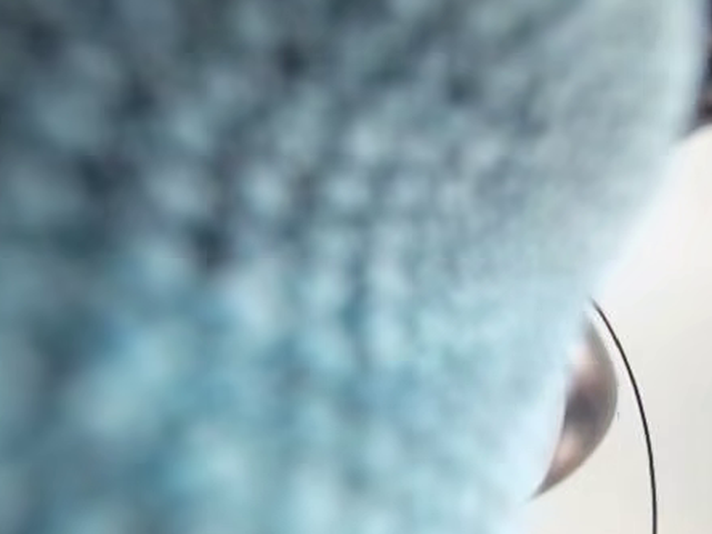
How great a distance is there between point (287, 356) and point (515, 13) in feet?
0.130

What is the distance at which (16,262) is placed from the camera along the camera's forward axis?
0.063 metres

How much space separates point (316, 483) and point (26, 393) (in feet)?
0.157

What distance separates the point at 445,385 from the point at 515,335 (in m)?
0.021

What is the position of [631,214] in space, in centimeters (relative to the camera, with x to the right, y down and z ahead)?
(4.8, -0.9, 8.8)

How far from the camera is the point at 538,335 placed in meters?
0.066

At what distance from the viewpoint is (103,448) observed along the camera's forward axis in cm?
6.3

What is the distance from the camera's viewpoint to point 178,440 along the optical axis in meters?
0.053

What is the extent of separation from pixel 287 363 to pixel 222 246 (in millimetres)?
12

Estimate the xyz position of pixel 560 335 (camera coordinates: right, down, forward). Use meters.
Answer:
(0.029, 0.010, 0.072)

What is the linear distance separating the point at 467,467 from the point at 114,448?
0.040 metres

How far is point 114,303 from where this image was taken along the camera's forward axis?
1.56 inches

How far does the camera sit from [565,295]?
2.86 inches

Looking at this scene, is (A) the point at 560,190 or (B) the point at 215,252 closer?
(B) the point at 215,252

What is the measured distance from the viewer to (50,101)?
0.115ft

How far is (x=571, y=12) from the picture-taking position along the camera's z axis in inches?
1.93

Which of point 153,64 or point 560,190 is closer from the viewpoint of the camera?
point 153,64

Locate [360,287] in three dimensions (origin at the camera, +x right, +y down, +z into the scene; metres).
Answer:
(0.000, 0.002, 0.047)

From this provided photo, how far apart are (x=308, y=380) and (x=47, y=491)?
46 mm

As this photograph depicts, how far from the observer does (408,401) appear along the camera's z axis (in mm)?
43
